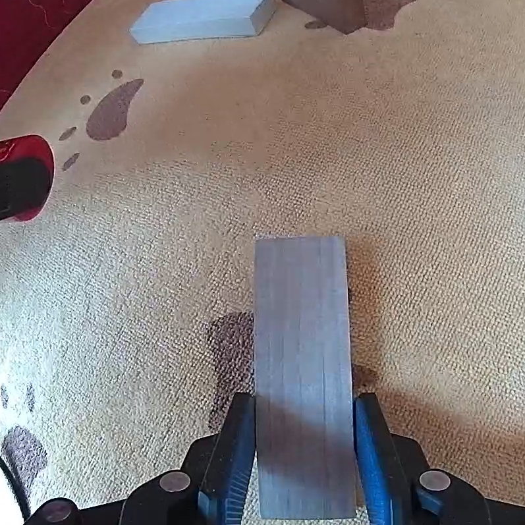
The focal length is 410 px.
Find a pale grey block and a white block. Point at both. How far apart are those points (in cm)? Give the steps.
Pale grey block: pixel (303, 383), depth ≈ 12.0 cm
White block: pixel (238, 12), depth ≈ 17.4 cm
Offset in the image plane ≈ 18.1 cm
Depth offset = 17.4 − 12.0 = 5.4 cm
Total distance = √(offset in the image plane² + depth offset²) = √(18.1² + 5.4²) = 18.9 cm
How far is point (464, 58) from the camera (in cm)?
15.4
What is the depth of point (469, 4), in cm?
16.2
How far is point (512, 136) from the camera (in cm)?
14.0
